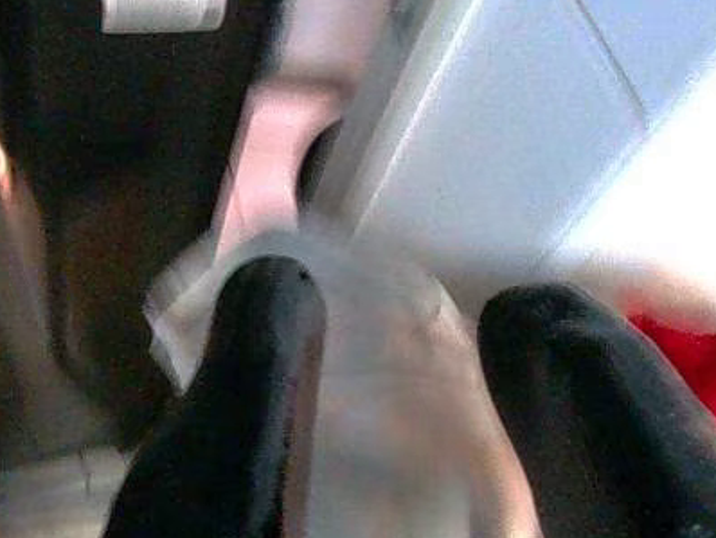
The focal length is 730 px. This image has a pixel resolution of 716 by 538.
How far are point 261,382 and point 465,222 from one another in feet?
0.82

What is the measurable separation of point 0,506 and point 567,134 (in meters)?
0.88

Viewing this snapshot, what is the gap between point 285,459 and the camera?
0.06 m

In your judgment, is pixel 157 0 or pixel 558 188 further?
pixel 157 0

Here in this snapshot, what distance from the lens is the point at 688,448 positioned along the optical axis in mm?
64

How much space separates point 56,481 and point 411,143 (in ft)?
2.45

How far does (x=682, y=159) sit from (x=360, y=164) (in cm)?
18.3

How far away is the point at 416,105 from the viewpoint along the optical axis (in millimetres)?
353

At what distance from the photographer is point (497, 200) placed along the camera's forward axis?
0.29 meters

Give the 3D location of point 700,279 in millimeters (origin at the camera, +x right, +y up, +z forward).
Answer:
(164, -5, 350)

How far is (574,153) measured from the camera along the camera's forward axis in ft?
0.84

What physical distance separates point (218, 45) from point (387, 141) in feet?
0.36

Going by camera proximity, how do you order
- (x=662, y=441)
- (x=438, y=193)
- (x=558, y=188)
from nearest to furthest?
(x=662, y=441) < (x=558, y=188) < (x=438, y=193)

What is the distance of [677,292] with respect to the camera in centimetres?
35.7

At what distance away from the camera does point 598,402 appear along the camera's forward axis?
0.07 metres

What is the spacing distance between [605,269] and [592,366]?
0.26 meters

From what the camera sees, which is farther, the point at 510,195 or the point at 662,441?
the point at 510,195

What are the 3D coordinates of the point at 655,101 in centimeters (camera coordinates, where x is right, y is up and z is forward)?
(9.3, 5.2, 22.7)

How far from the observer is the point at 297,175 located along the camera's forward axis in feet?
1.50

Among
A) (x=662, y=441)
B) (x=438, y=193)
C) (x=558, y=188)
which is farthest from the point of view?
(x=438, y=193)

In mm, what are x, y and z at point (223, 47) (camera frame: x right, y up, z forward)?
(-74, 122, 400)

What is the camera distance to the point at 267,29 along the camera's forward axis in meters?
0.40
